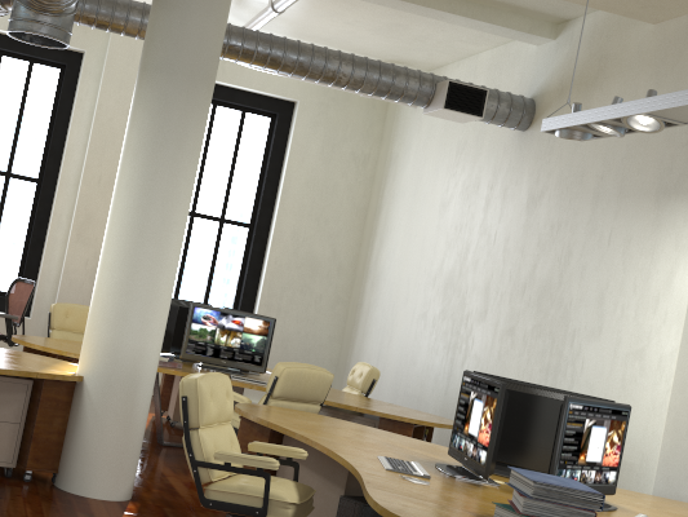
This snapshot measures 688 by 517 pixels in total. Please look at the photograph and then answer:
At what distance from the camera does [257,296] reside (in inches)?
569

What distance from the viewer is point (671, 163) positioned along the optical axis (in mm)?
8654

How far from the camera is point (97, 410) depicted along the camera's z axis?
7.20m

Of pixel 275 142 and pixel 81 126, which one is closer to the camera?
pixel 81 126

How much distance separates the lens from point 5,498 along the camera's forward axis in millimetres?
6624

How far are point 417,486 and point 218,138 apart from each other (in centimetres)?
1737

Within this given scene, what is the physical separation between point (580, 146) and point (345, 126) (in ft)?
16.8

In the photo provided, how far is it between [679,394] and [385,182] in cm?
669

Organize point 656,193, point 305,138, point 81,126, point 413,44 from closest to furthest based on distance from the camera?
point 656,193
point 413,44
point 81,126
point 305,138

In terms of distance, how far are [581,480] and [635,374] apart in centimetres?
249

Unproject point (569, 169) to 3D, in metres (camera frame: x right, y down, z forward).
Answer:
(1.89, -0.75, 10.05)

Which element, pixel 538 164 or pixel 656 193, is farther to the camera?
pixel 538 164

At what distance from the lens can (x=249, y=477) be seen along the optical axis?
6.16 m

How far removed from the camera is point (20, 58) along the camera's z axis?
537 inches

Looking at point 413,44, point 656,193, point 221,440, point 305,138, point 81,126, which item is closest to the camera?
point 221,440

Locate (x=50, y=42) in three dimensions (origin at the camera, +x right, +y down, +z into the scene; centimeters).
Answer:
(-241, -178, 918)

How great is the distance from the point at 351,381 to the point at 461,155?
268 centimetres

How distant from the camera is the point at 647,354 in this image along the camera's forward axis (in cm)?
846

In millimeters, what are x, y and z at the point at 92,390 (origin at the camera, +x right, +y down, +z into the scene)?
(-1614, 850, 7214)

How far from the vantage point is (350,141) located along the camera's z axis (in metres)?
14.7

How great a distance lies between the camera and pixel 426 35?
1202 centimetres

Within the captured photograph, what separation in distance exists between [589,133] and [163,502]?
12.0 ft

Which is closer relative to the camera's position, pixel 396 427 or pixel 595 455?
pixel 595 455
